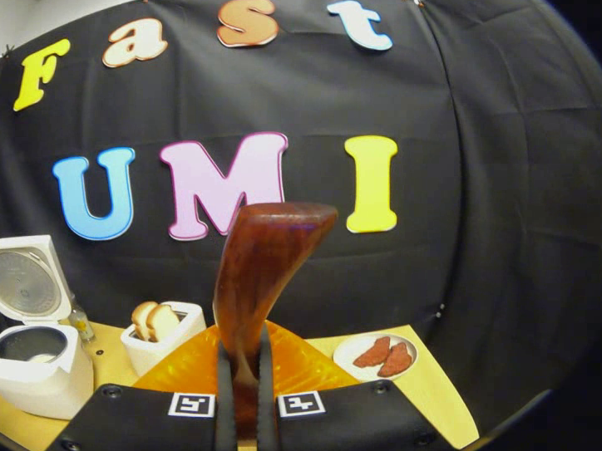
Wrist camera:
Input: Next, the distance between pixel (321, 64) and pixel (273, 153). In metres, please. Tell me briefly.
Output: Best guess: 0.36 meters.
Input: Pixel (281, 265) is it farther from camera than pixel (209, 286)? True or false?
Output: false
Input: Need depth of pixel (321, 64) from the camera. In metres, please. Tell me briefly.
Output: I'd say 0.66 meters.
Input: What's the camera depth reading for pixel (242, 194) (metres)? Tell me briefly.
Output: 0.69 meters from the camera.
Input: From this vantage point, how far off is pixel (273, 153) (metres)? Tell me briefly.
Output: It's roughly 0.68 meters from the lens.
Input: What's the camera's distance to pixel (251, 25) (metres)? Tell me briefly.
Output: About 0.62 meters from the camera.
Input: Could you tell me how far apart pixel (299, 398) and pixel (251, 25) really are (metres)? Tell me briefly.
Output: My estimate is 0.97 meters.
